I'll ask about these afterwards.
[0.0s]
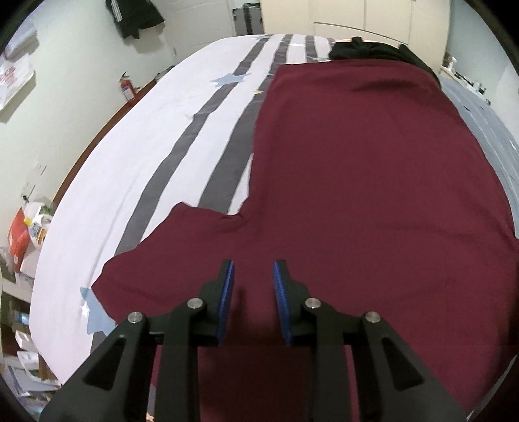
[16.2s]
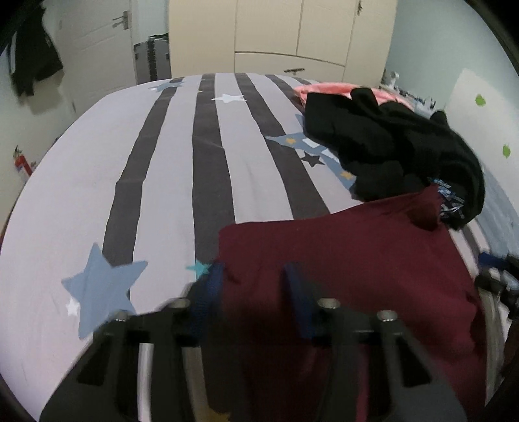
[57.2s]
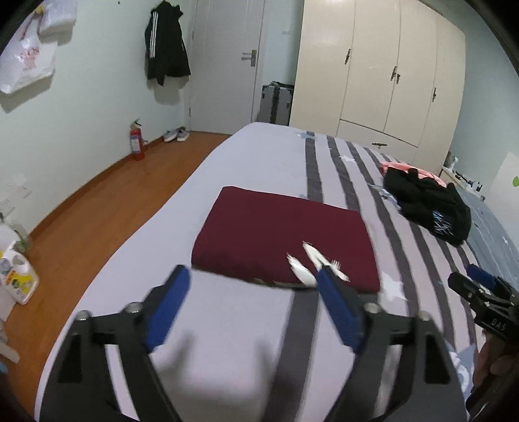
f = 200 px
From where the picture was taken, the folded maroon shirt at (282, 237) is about 0.302 m away.
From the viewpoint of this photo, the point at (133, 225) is 0.990 m away.
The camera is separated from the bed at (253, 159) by 0.601 m.
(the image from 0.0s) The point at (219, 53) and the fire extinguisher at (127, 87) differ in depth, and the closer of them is the point at (219, 53).
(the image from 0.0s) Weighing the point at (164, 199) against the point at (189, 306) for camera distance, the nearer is the point at (189, 306).
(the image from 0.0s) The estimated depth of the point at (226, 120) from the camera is 0.342 m.
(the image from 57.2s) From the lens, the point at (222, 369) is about 0.173 m away.
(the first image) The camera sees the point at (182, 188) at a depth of 0.273 m.
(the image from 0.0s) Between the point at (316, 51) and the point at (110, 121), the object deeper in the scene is the point at (110, 121).
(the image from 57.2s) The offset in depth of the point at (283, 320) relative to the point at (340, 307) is 0.153 m.
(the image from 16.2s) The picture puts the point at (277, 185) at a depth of 0.222 m.
